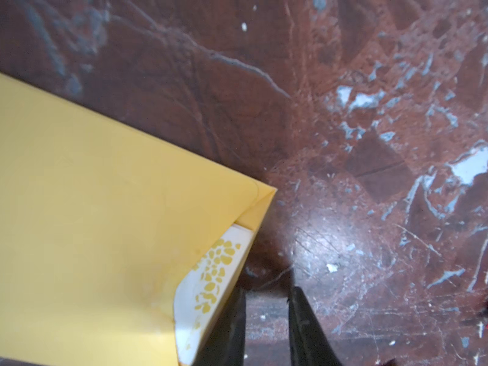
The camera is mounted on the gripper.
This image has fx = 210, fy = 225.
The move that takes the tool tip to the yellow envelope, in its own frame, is 6 cm to the left, 4 cm up and 0 cm forward.
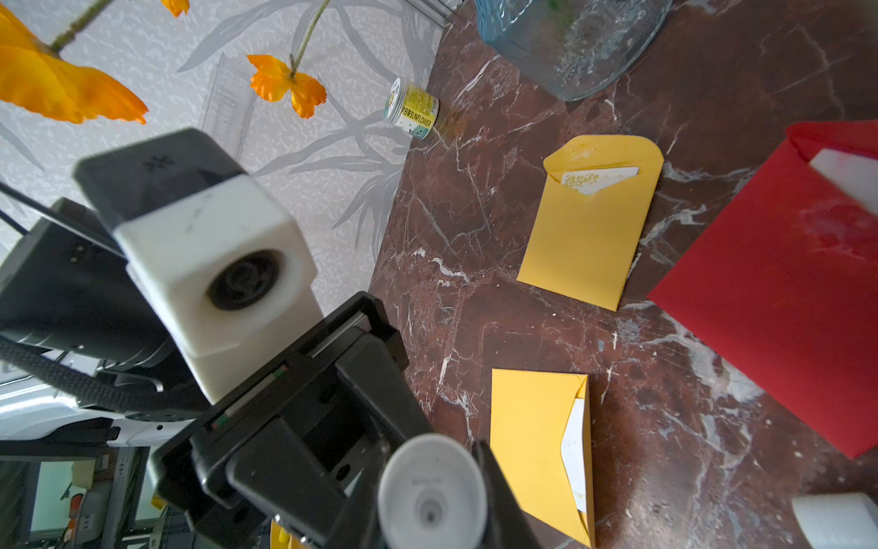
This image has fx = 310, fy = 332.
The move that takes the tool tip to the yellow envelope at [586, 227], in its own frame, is 14 cm to the right, 0 cm up and 20 cm forward.
